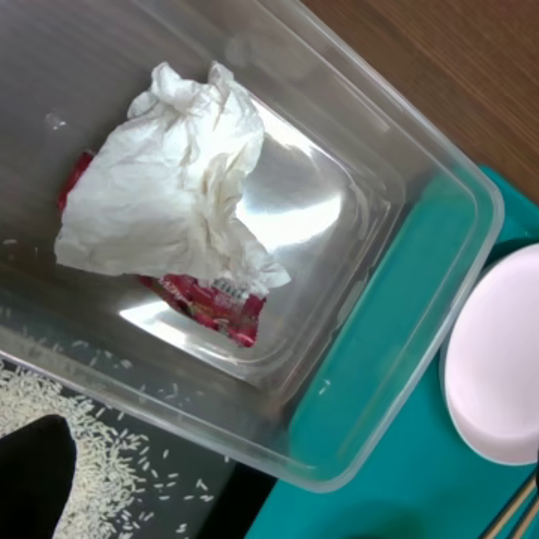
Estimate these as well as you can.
<question>Would the gripper have to move left or right to meet the small plate near column 532, row 352?</question>
<answer>right</answer>
<question>Distance of the red sauce packet near column 222, row 307 from the gripper fingertips (mm)? Leave out the unit.</question>
<answer>188</answer>
